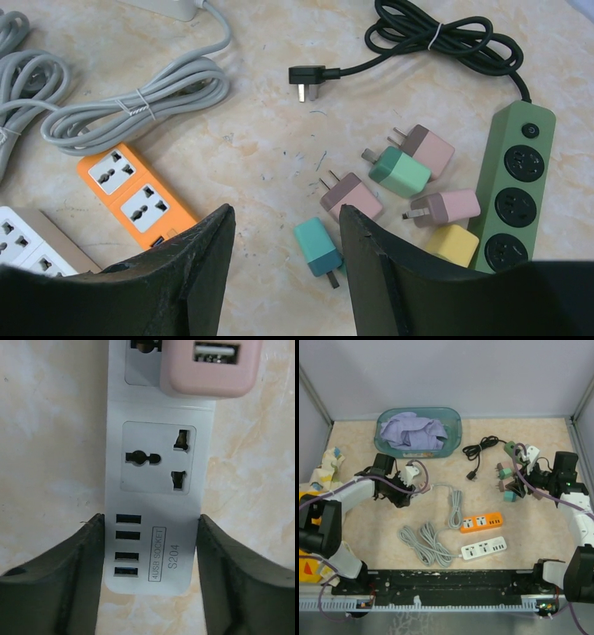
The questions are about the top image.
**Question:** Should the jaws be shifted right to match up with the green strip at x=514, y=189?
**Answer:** Yes.

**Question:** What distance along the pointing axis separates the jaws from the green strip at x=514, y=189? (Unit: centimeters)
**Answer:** Estimated 8.4 cm.

